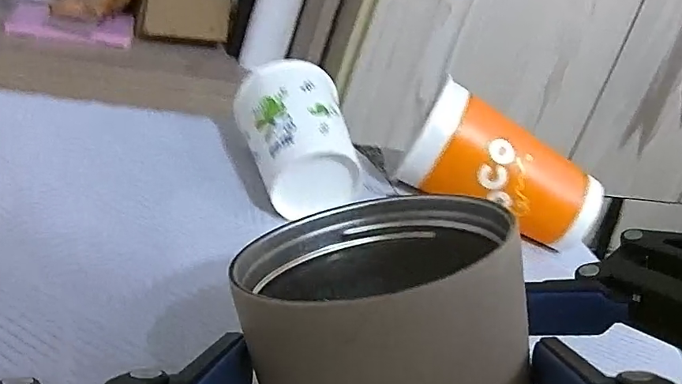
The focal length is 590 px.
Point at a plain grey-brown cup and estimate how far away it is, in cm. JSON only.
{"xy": [381, 317], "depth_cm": 11.3}
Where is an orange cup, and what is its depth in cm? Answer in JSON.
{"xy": [469, 148], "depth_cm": 37.8}
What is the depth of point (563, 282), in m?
0.18
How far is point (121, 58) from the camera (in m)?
0.65
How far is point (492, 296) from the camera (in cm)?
12.2
